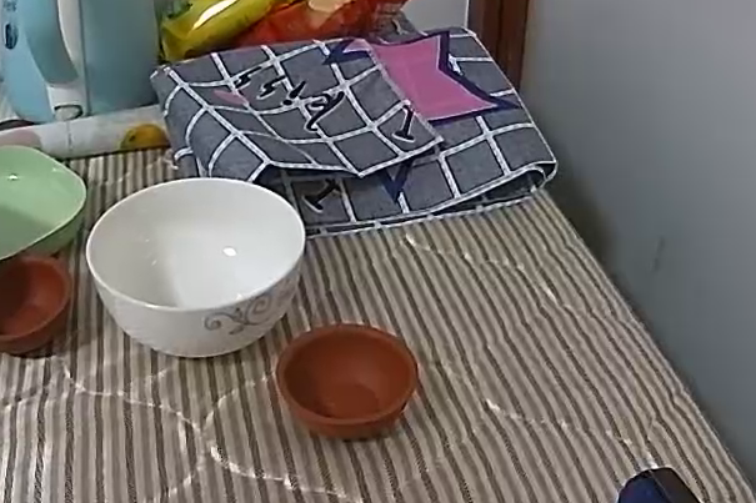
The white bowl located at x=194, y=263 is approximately 11.7 centimetres in width.
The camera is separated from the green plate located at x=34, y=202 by 54.9 centimetres.
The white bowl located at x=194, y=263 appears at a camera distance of 46.3 centimetres.
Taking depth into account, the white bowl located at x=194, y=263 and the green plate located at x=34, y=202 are 16.4 centimetres apart.
